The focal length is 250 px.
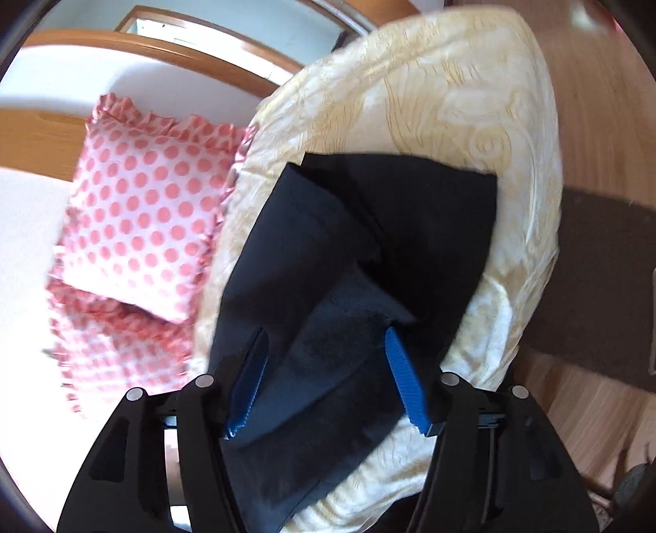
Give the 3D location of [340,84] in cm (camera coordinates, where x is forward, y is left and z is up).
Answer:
(20.4, -1.3, 18.1)

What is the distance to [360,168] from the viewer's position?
0.474ft

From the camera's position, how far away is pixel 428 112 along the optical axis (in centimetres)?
12.4

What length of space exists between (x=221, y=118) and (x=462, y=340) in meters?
0.649

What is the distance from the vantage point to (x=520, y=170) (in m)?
0.085

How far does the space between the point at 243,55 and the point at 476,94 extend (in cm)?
251.3

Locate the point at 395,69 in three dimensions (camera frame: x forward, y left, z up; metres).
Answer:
(0.149, -0.053, 0.154)

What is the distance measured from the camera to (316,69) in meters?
0.247

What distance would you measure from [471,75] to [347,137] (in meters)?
0.109

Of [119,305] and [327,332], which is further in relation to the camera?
[119,305]

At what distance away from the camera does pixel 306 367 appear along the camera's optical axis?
0.443 feet

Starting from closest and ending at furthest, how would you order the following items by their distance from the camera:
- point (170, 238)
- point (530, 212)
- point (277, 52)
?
point (530, 212)
point (170, 238)
point (277, 52)

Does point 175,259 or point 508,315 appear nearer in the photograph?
point 508,315

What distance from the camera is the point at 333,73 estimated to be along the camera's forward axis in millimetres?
219

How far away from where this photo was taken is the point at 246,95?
523 mm

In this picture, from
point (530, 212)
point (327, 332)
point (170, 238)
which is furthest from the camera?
point (170, 238)

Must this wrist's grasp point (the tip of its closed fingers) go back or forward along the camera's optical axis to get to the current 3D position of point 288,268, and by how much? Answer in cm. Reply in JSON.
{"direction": "forward", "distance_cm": 4.3}

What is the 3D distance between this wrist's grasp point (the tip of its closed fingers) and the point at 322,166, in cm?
12.0

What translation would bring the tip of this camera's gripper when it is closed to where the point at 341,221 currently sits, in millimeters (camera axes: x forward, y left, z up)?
(15, -7, 62)

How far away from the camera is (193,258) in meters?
0.420

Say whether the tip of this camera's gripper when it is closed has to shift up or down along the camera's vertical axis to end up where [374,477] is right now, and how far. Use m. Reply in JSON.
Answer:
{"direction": "down", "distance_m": 0.083}

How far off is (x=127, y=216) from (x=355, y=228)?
42.9cm

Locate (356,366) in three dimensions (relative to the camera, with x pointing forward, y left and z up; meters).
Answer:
(0.121, -0.015, -0.051)

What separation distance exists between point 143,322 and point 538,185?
2.296 ft

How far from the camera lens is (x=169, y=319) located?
46.6 cm

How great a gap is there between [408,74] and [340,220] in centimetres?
12.5
